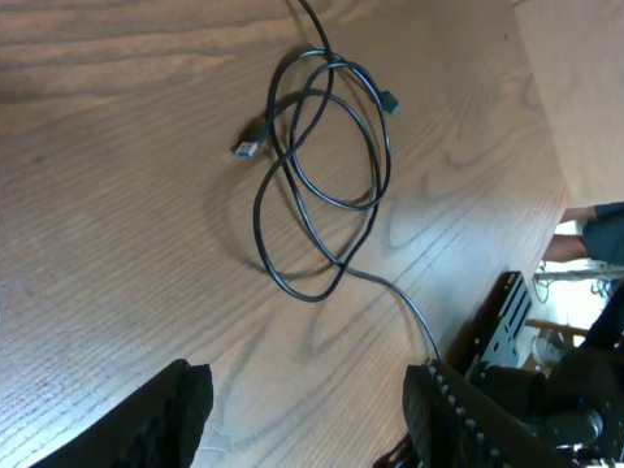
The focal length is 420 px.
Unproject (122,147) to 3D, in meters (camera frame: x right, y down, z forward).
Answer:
(-0.116, -0.053, 0.256)

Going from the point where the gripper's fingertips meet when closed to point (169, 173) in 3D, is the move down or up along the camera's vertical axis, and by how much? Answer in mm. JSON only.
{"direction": "up", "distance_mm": 73}

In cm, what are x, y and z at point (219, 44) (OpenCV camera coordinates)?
(-6.9, -14.0, 31.2)

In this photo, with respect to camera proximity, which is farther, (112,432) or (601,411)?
(601,411)

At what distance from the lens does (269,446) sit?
1.006ft

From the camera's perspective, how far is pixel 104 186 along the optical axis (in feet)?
0.810

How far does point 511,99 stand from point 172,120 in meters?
0.607

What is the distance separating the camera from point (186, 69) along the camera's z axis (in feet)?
0.955

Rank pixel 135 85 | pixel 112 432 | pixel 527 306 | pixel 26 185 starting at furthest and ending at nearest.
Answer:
pixel 527 306 > pixel 135 85 > pixel 26 185 > pixel 112 432

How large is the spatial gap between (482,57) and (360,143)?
1.151 ft

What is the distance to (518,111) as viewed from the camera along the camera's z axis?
2.313ft

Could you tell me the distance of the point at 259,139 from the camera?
0.320 m

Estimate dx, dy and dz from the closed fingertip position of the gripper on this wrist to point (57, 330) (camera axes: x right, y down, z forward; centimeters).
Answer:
(-13.4, 1.8, 12.8)

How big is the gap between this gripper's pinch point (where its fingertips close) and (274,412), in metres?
0.240

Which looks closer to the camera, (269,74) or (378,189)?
(269,74)

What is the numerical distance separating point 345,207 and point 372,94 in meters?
0.128

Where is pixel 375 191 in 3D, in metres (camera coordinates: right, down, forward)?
(0.062, -0.042, 0.420)

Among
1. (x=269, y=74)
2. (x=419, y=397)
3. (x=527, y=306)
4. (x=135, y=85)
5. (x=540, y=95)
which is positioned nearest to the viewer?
(x=419, y=397)

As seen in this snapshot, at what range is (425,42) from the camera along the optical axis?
52.1cm

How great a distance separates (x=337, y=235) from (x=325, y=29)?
0.196m

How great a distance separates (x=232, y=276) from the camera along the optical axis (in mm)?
300

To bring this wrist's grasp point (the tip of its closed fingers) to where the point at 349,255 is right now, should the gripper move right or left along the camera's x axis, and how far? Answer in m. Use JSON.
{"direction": "right", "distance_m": 0.034}

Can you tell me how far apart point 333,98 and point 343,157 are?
0.056 metres

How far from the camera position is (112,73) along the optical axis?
0.256 meters

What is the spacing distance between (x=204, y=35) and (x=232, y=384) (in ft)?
0.815

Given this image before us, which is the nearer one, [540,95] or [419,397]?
[419,397]

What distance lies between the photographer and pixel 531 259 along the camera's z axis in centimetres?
67.9
